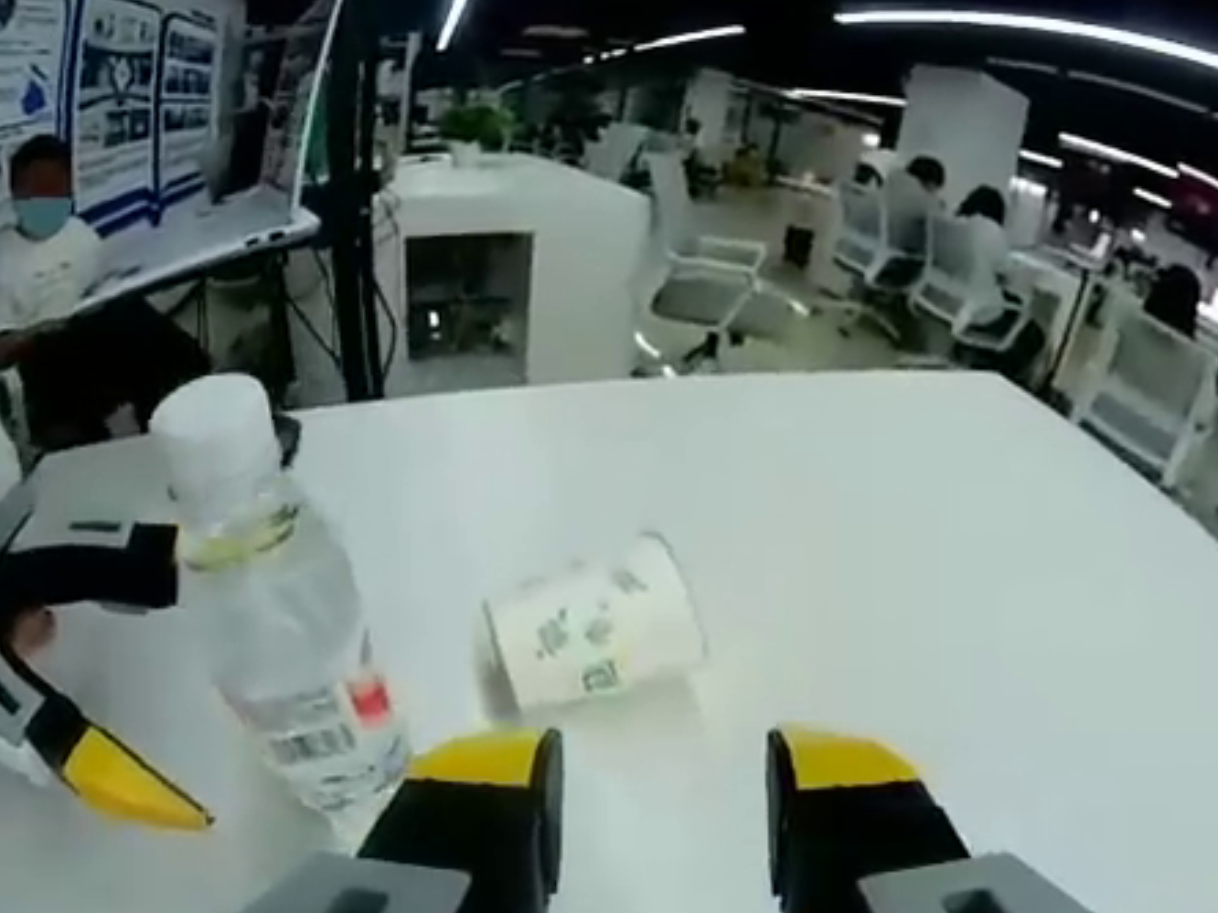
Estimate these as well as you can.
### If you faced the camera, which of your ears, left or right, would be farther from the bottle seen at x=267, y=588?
Left.

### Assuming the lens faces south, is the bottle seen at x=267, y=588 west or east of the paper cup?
East.

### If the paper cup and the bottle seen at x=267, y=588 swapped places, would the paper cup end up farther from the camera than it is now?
No.

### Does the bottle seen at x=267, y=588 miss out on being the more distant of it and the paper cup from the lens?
Yes.

